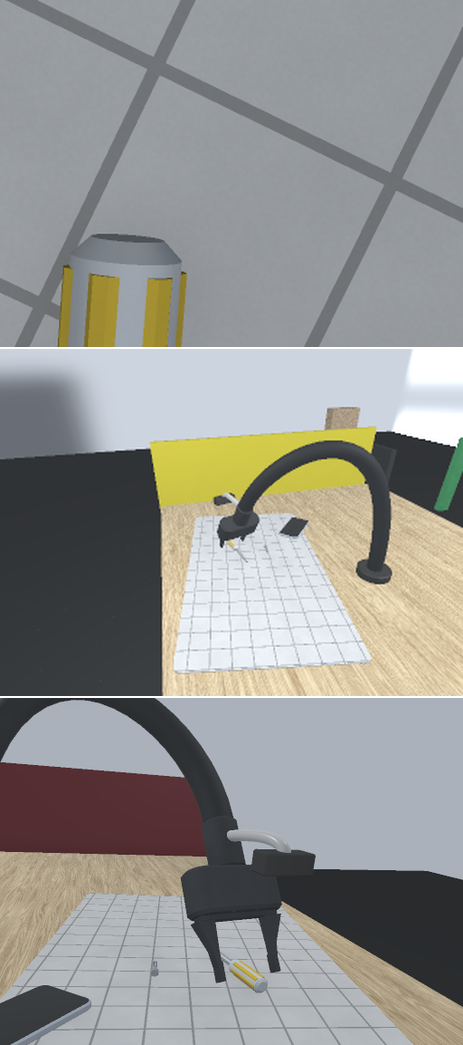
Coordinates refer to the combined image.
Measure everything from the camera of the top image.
Is the surface at 224,253 less than 2.3 in from the camera? Format: JSON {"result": false}
The surface at 131,154 from the surface at 224,253, distance, in inches? Roughly is fine. Format: JSON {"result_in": 1}
dist the surface at 341,180 to the surface at 76,20, in inches? Roughly is fine. Format: JSON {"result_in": 2}
What's the range from the camera to the surface at 322,283, in inches? Roughly is fine. Format: JSON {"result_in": 6}
